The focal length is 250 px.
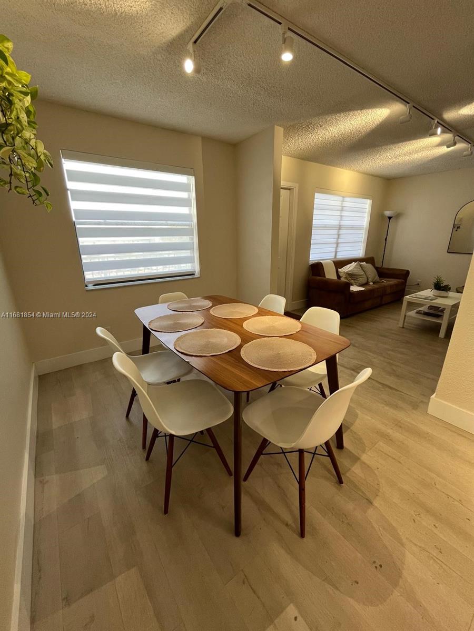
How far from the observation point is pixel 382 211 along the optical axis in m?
5.85

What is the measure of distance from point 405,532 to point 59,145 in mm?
3713

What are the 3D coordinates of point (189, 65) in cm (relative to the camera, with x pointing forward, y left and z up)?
(151, 29, 154)

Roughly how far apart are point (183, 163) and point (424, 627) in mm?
3832

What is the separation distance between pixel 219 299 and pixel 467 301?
1886 millimetres

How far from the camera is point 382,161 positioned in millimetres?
4184

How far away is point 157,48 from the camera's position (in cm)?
157

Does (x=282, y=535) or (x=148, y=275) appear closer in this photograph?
(x=282, y=535)

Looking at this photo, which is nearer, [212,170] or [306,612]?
[306,612]

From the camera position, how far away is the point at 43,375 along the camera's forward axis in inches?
99.7

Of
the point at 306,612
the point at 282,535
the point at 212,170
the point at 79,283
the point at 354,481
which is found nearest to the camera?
the point at 306,612

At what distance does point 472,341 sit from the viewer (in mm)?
1678

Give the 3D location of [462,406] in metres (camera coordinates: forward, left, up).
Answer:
(1.81, -1.65, -0.67)

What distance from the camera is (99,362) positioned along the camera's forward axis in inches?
110

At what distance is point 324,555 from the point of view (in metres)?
1.10

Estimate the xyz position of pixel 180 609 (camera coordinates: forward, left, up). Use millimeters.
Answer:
(949, 216, -1133)

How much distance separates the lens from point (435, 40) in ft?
5.16

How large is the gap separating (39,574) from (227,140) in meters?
4.02

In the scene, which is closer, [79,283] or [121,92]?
[121,92]

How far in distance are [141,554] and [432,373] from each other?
2.84 meters

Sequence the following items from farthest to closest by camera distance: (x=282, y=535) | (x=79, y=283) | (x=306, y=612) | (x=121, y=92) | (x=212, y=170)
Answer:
(x=212, y=170)
(x=79, y=283)
(x=121, y=92)
(x=282, y=535)
(x=306, y=612)

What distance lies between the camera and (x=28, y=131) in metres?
0.71

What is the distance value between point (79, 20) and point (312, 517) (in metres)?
2.93
